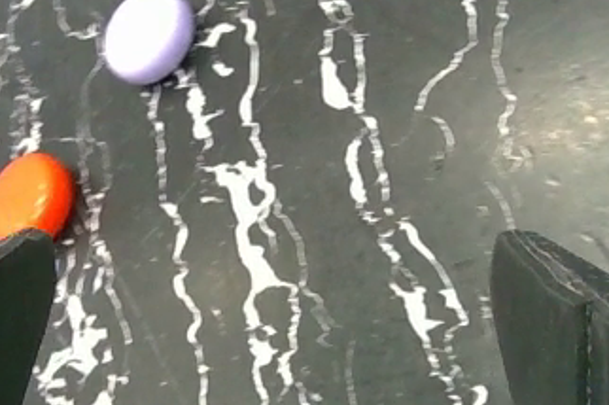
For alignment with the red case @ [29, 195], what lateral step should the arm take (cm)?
Left: 12.6 cm.
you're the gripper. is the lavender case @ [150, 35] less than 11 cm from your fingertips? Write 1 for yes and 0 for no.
0
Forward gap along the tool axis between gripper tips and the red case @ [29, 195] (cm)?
Approximately 13.5 cm.
